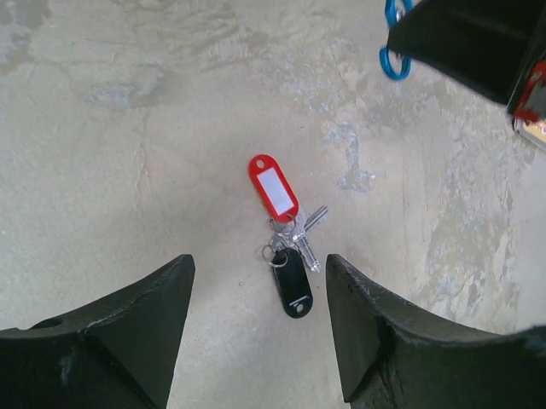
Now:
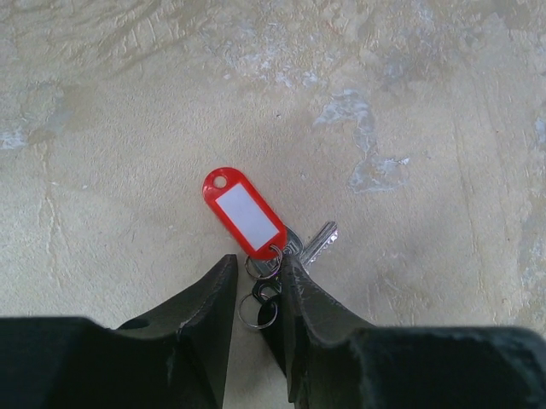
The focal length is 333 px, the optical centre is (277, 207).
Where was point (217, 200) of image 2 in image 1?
[257, 176]
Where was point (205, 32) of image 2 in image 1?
[264, 58]
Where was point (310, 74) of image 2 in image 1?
[324, 105]
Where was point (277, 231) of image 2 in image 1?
[293, 205]
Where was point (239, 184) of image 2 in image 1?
[272, 168]
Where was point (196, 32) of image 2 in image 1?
[258, 57]
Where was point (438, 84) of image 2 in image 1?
[397, 132]
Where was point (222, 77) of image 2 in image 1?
[270, 92]
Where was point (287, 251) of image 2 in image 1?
[297, 220]
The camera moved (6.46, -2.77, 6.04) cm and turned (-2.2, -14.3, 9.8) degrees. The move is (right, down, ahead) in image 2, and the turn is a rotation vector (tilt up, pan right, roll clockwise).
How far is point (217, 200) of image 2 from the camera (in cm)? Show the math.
Same point in image 1: (257, 176)
Lens distortion: small
Corrected for the turn = (257, 176) rotated by (2.2, 14.3, -9.8) degrees = (334, 159)
Disparity in x = 334 - 217 = 117 px
Pixels from centre = 334 - 277 = 57 px
Depth = (focal length · move right - pixels from centre · move ahead) / disparity = (333 · 6.46 - 57 · 6.04) / 117 = (2151.18 - 344.28) / 117 = 1806.9 / 117 = 15.4 cm
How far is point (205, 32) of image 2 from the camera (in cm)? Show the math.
Same point in image 1: (264, 58)
Lens distortion: small
Corrected for the turn = (264, 58) rotated by (2.2, 14.3, -9.8) degrees = (321, 38)
Disparity in x = 321 - 205 = 116 px
Pixels from centre = 321 - 277 = 44 px
Depth = (focal length · move right - pixels from centre · move ahead) / disparity = (333 · 6.46 - 44 · 6.04) / 116 = (2151.18 - 265.76) / 116 = 1885.42 / 116 = 16.3 cm
